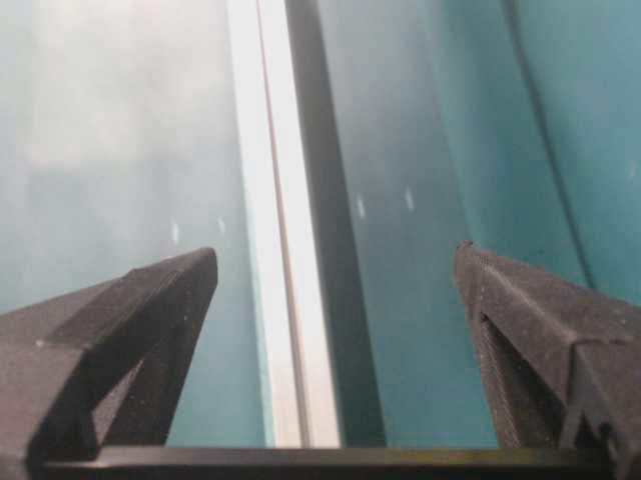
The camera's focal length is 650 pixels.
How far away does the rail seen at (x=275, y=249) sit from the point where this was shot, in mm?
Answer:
332
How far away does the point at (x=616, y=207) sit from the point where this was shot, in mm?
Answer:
380
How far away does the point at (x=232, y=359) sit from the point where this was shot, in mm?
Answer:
363
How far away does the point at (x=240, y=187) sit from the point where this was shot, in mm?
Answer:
404
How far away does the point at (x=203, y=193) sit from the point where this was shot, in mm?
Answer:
405
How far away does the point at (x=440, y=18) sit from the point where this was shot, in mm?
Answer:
440
